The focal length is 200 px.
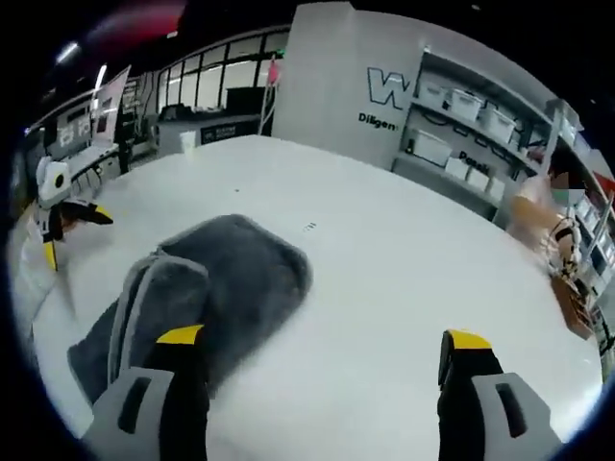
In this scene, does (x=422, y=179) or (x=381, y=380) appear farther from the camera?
(x=422, y=179)

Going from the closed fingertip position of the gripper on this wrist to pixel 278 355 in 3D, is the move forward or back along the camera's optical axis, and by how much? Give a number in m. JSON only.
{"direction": "forward", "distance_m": 0.052}

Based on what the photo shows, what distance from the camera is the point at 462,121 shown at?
1.219m

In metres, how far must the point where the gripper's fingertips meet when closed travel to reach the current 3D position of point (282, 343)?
0.099

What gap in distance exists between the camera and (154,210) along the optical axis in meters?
0.319

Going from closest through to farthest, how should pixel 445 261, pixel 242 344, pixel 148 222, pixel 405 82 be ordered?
pixel 242 344 < pixel 148 222 < pixel 445 261 < pixel 405 82

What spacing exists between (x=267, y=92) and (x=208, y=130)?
0.973 m

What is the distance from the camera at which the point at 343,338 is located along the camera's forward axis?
0.685 feet

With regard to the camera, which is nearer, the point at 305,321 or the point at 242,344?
the point at 242,344

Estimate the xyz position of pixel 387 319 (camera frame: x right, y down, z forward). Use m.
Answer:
(0.088, 0.104, 0.238)

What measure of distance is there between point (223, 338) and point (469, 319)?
1.150ft

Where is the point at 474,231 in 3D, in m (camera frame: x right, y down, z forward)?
(0.513, -0.023, 0.530)

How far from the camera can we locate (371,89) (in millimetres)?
1894

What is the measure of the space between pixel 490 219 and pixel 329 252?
8.496ft

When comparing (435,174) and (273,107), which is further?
(273,107)

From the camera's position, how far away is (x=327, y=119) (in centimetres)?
229.7

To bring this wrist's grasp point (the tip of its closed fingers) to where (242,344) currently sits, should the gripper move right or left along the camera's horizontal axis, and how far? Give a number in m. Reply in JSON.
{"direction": "left", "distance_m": 0.082}

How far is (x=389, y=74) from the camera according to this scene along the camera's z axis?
5.564ft

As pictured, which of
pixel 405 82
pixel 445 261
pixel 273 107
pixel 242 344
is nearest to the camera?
pixel 242 344

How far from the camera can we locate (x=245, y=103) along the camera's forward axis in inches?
109.95

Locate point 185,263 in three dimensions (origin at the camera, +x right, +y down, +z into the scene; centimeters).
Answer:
(-11.7, 2.2, 15.0)

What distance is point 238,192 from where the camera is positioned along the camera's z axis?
425 millimetres

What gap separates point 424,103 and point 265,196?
1.747 metres

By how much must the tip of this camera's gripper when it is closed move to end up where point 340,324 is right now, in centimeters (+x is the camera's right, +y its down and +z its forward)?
(1.4, 4.5, 9.6)

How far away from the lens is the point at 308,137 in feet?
8.216

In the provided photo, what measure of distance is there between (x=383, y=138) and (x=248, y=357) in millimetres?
2557

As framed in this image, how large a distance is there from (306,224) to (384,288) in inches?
7.17
